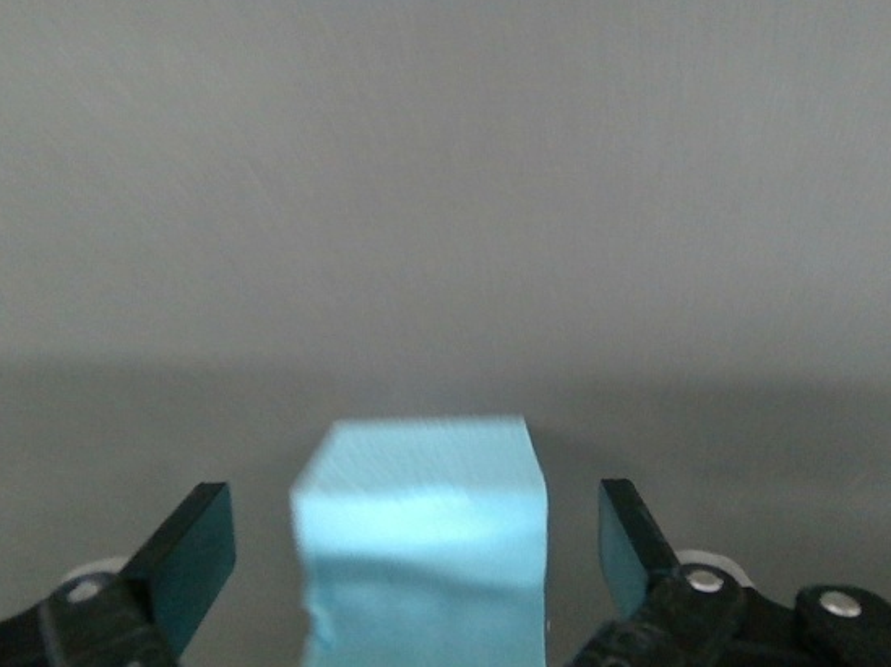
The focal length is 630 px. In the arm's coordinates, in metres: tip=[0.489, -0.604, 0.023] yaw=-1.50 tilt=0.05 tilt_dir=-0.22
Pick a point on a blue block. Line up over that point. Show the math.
Blue block: at (422, 537)
Spot straight below the gripper: (418, 522)
Error right in the picture ≈ 0.002 m
Error up in the picture ≈ -0.002 m
Picture right, in the arm's axes = (cos(yaw), sin(yaw)) = (cos(-1.50), sin(-1.50)) = (0.071, -0.997)
Picture up, in the arm's axes = (-sin(yaw), cos(yaw)) = (0.997, 0.071)
Move = error right × picture right + error up × picture up = 0.002 × (0.071, -0.997) + (-0.002) × (0.997, 0.071) = (-0.002, -0.002) m
New position = tip + move = (0.489, -0.604) + (-0.002, -0.002) = (0.487, -0.606) m
Distance to move = √((-0.002)² + (-0.002)²) = 0.003 m
Lined up before moving (within 0.02 m)? 0.003 < 0.02, so yes
